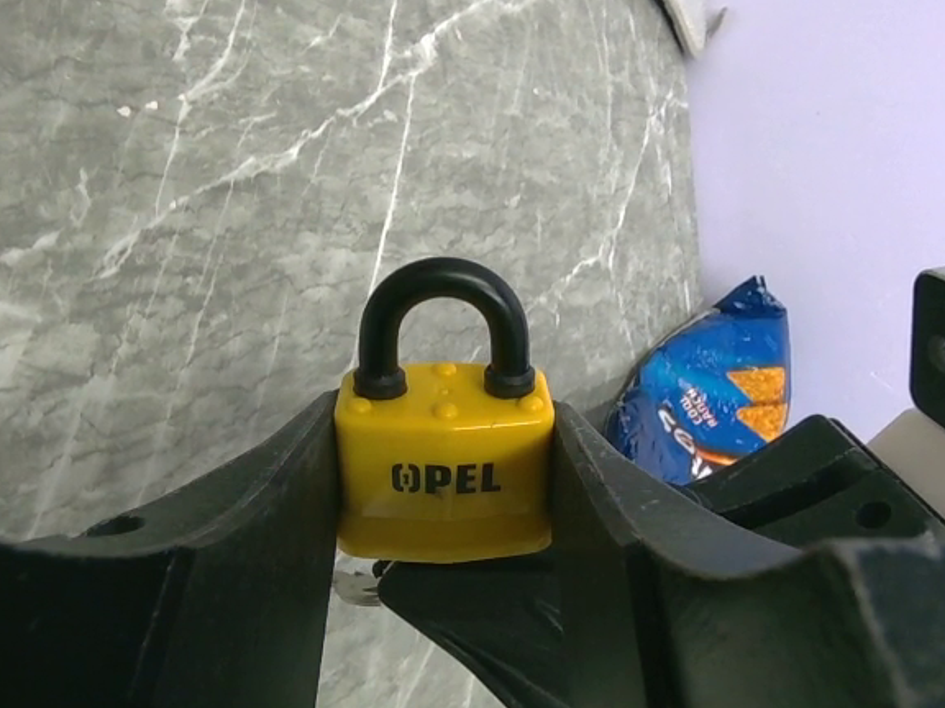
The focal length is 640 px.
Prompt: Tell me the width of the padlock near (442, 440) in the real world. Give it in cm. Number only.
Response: 4.3

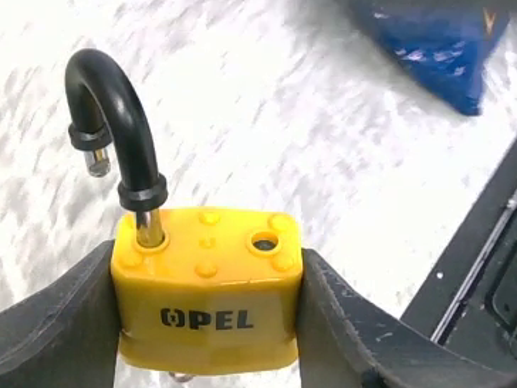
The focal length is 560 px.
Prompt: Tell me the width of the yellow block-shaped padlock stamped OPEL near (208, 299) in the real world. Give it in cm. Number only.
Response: 4.1

